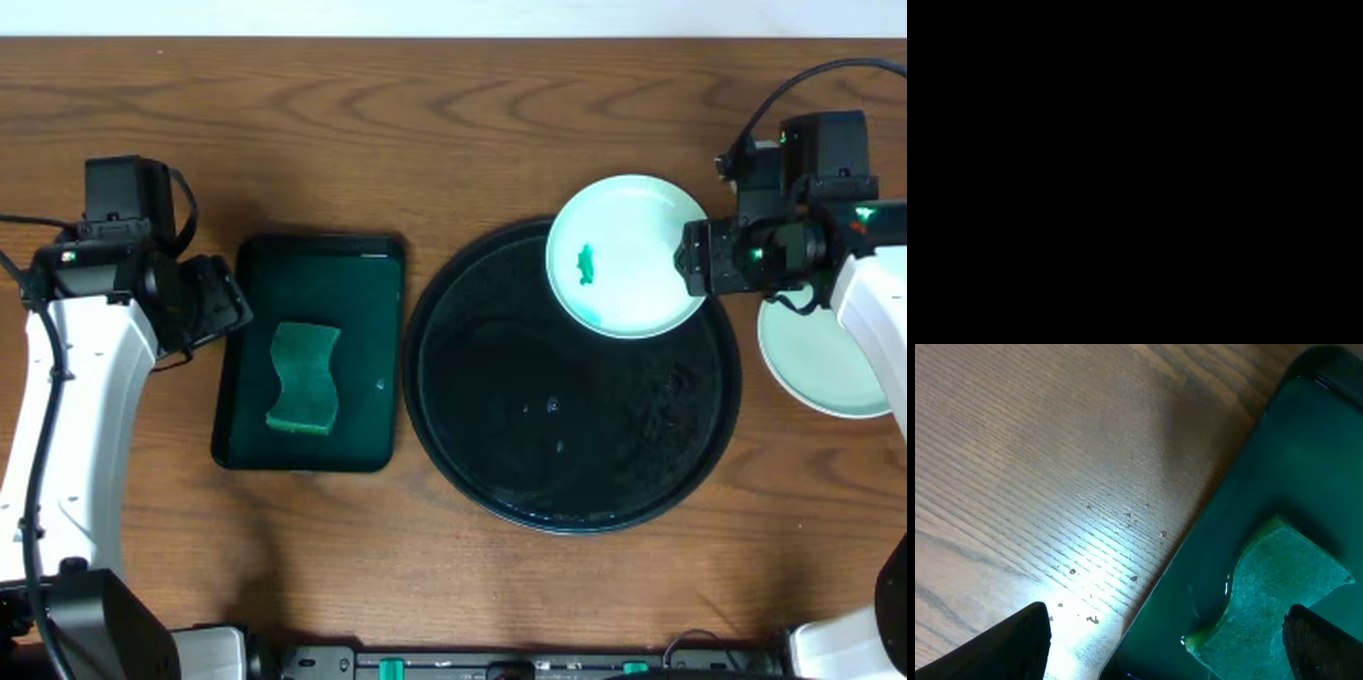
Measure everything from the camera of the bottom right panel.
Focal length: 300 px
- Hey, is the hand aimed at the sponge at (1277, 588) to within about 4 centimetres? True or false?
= false
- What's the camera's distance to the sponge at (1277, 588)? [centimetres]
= 20.4
